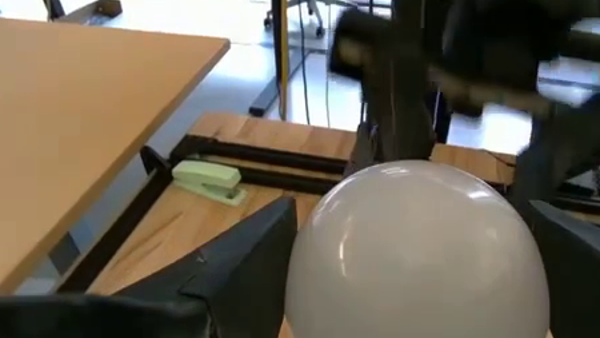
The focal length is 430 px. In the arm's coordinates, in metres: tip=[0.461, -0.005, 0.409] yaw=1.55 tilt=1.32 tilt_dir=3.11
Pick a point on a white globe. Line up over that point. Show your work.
White globe: at (418, 267)
Spot straight below the gripper: (400, 219)
Offset right in the picture: about 0.000 m
Offset up in the picture: about -0.026 m
Picture right, in the arm's axes = (cos(yaw), sin(yaw)) = (cos(1.55), sin(1.55)) = (0.021, 1.000)
Picture up, in the arm's axes = (-sin(yaw), cos(yaw)) = (-1.000, 0.021)
Move = offset right * picture right + offset up * picture up = 0.000 * (0.021, 1.000) + (-0.026) * (-1.000, 0.021) = (0.026, -0.001) m
Goal = tip + move = (0.461, -0.005) + (0.026, -0.001) = (0.487, -0.006) m
Length of the move = sqrt(0.026^2 + (-0.001)^2) = 0.026 m
Lined up before moving (within 0.02 m)? 0.026 >= 0.02, so no
